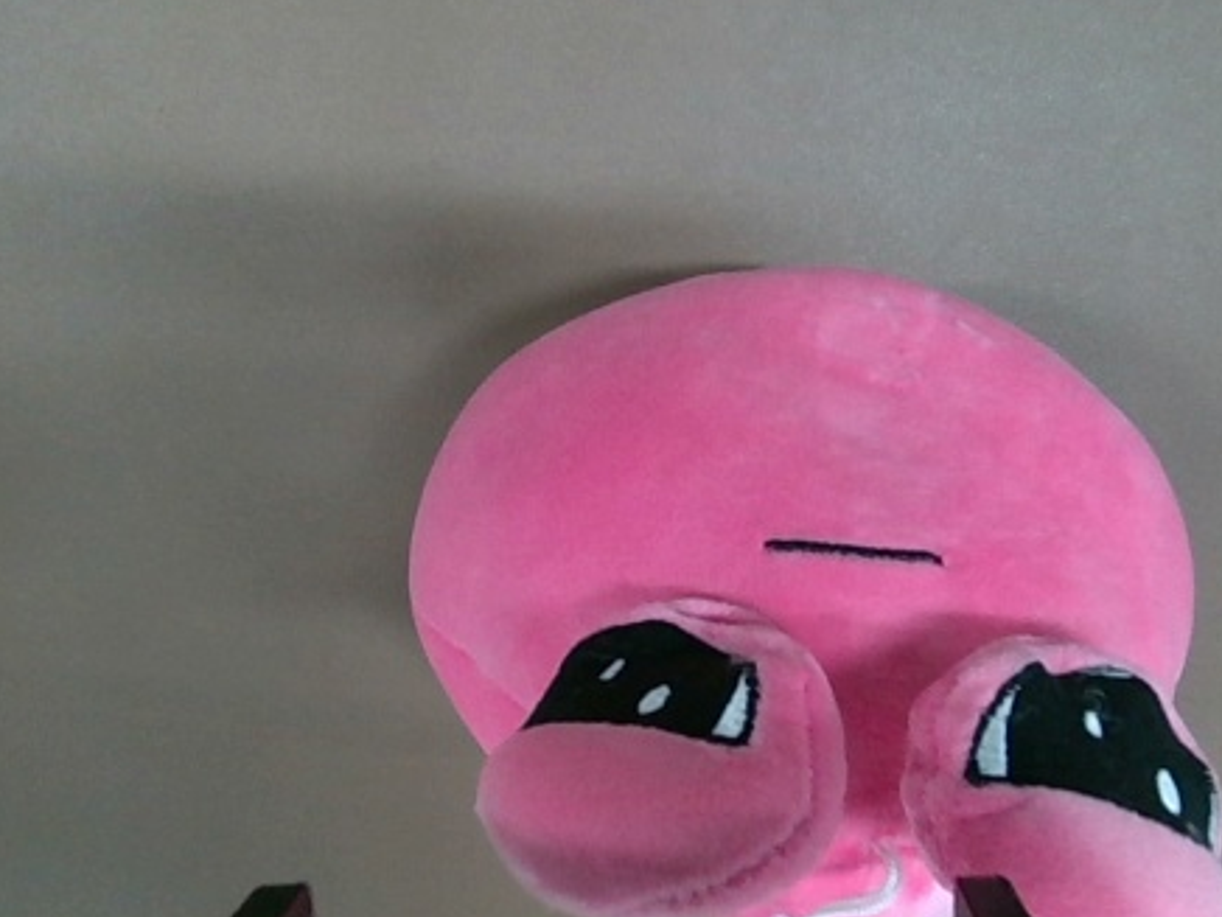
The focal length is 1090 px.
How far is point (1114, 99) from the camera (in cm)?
29.5
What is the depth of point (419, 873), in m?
0.368
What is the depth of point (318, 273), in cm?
31.2
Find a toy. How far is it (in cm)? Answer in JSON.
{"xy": [802, 576], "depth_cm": 20.3}
